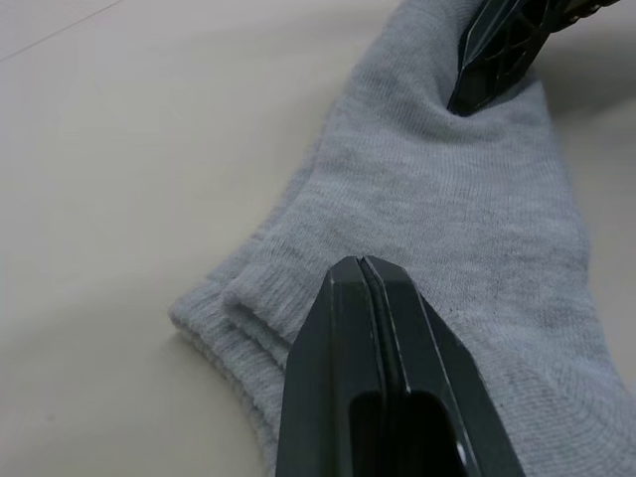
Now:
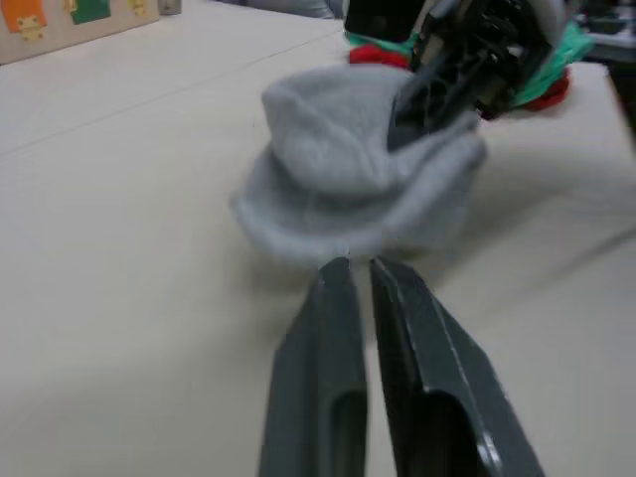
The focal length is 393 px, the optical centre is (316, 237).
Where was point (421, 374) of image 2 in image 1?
on the gripper
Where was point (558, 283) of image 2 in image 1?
out of view
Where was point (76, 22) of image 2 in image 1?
out of view
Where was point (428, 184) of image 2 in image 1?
moved
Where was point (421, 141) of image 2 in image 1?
moved
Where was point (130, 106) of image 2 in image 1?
out of view
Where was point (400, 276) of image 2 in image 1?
on the gripper
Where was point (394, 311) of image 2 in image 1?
on the gripper
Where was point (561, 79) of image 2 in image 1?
out of view
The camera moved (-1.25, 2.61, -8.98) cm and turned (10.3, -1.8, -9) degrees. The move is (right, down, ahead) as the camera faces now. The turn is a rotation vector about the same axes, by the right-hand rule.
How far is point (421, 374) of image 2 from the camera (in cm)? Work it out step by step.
Same point in image 1: it moves with the camera, so can't triangulate
Depth by eye ≈ 5.9 cm
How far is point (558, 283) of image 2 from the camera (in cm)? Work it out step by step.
Same point in image 1: out of view, so can't triangulate
Depth by eye ≈ 18.9 cm
